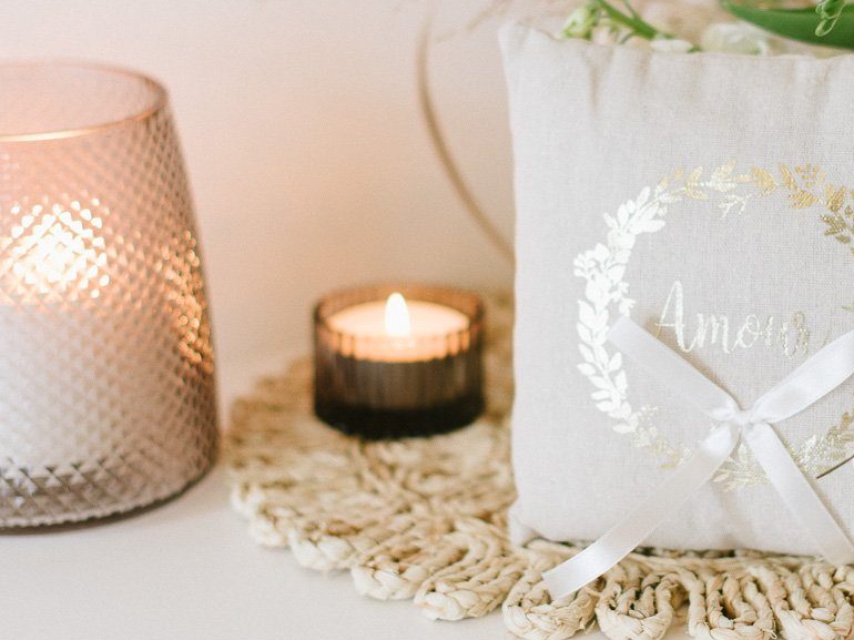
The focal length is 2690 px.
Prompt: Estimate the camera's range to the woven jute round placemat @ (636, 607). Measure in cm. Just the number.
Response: 89

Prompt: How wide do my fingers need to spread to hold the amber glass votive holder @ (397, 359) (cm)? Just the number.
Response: 6

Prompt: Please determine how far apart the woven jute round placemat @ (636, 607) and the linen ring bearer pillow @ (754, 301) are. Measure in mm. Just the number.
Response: 109

